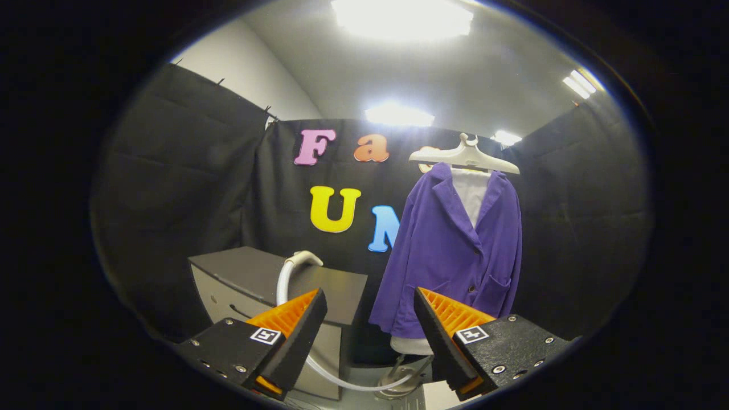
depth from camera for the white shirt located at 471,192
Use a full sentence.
Relative to the camera, the white shirt located at 471,192 sits at a depth of 49.1 centimeters.
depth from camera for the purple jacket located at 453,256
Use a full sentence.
Relative to the camera, the purple jacket located at 453,256 sits at a depth of 46.1 centimeters.
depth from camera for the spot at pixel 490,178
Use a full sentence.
Relative to the camera, the spot at pixel 490,178 sits at a depth of 47.4 centimeters.
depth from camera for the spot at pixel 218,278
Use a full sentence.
Relative to the camera, the spot at pixel 218,278 sits at a depth of 35.3 centimeters.
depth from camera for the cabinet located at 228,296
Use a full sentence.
Relative to the camera, the cabinet located at 228,296 sits at a depth of 30.4 centimeters.
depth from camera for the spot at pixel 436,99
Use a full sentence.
Relative to the camera, the spot at pixel 436,99 sits at a depth of 202.8 centimeters.
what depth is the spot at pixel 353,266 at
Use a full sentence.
The spot at pixel 353,266 appears at a camera distance of 110.9 centimeters.
